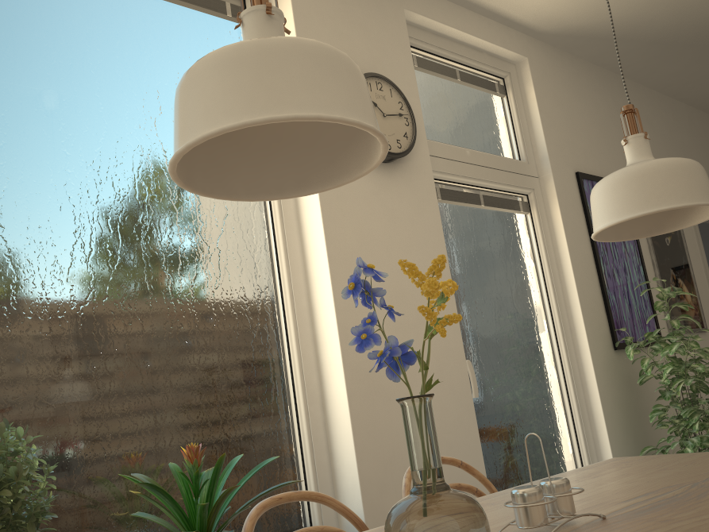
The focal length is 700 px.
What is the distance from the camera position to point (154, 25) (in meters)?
2.52

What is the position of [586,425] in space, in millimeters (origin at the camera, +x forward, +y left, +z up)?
(3522, -1160, -797)

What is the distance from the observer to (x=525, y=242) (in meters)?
3.64

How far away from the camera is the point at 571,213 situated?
12.4 ft

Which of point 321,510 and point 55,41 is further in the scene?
point 321,510

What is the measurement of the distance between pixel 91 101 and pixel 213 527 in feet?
4.54

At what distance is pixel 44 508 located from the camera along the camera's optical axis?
1.67m

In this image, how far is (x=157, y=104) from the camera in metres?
2.44

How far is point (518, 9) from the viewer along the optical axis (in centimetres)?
369

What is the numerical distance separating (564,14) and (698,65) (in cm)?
146

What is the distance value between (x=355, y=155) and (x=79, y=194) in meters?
1.61

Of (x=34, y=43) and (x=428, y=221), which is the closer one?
(x=34, y=43)

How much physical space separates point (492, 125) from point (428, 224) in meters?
1.02

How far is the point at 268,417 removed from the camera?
242 cm

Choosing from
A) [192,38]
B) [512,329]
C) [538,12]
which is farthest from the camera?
[538,12]

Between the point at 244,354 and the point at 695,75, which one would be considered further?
the point at 695,75

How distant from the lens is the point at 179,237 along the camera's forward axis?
93.1 inches

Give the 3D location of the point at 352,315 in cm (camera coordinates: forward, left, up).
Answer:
(255, 1, -18)

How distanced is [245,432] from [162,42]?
1.40 m

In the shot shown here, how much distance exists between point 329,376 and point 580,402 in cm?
162

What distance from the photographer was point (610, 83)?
14.9ft

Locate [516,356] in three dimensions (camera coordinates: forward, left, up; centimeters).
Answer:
(335, -77, -43)

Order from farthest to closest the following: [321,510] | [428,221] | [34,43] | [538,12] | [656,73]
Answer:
[656,73]
[538,12]
[428,221]
[321,510]
[34,43]
